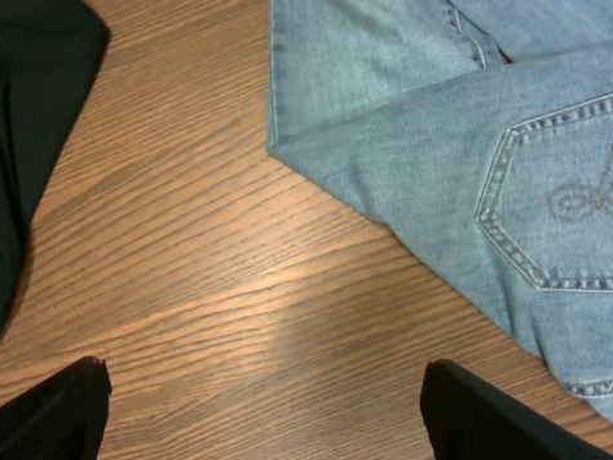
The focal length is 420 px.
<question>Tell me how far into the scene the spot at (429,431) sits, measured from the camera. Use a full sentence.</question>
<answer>Looking through the camera, the spot at (429,431) is about 95mm away.</answer>
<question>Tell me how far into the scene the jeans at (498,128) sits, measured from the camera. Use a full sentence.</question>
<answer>Looking through the camera, the jeans at (498,128) is about 291mm away.</answer>
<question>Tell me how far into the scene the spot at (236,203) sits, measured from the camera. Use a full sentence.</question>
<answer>Looking through the camera, the spot at (236,203) is about 316mm away.</answer>
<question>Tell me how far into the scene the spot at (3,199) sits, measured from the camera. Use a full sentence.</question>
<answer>Looking through the camera, the spot at (3,199) is about 323mm away.</answer>
